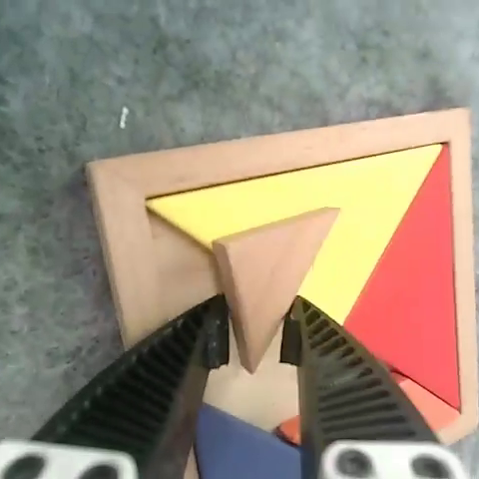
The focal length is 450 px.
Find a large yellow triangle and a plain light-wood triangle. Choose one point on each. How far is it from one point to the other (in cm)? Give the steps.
Large yellow triangle: at (352, 204), depth ≈ 14.0 cm
Plain light-wood triangle: at (271, 272), depth ≈ 12.3 cm
Gap in the image plane ≈ 3.3 cm
Depth gap = 14.0 - 12.3 = 1.7 cm
Distance = sqrt(gap in the image plane^2 + depth gap^2) = sqrt(3.3^2 + 1.7^2) = 3.7 cm
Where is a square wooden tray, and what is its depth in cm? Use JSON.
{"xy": [119, 261], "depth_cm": 10.8}
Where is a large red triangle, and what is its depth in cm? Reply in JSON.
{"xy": [419, 289], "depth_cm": 15.9}
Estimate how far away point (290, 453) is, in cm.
13.8
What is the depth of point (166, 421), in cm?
8.5
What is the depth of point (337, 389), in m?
0.092
